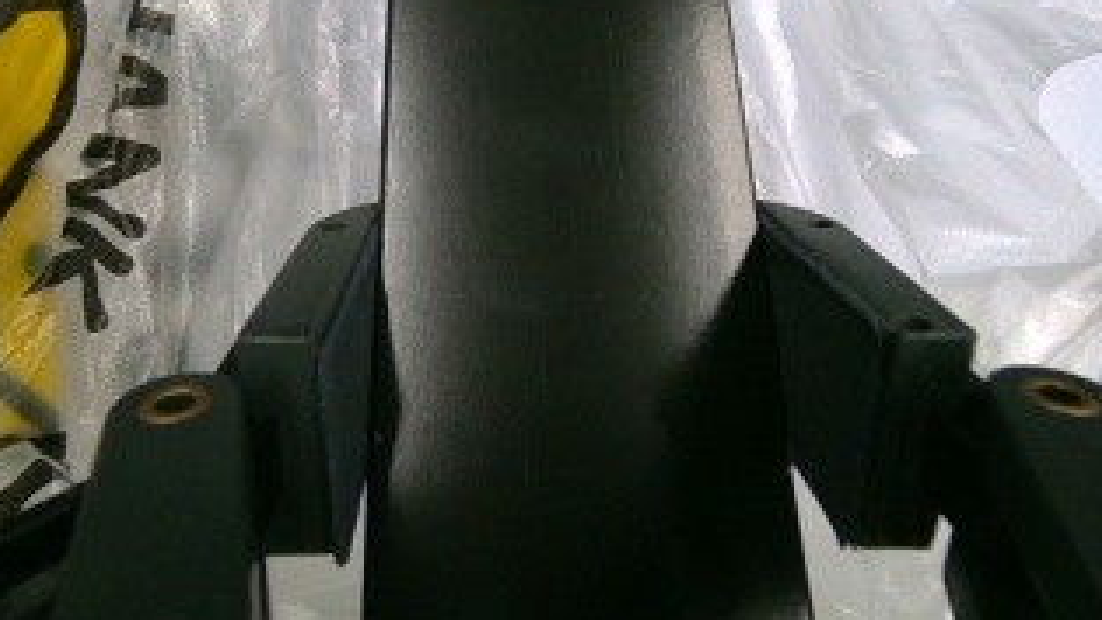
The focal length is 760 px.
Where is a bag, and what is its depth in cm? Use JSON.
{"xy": [883, 50], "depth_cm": 23.4}
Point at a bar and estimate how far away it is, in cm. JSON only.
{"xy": [554, 138], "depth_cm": 8.9}
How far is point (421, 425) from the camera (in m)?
0.08
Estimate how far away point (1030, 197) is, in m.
0.23
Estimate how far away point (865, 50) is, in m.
0.23
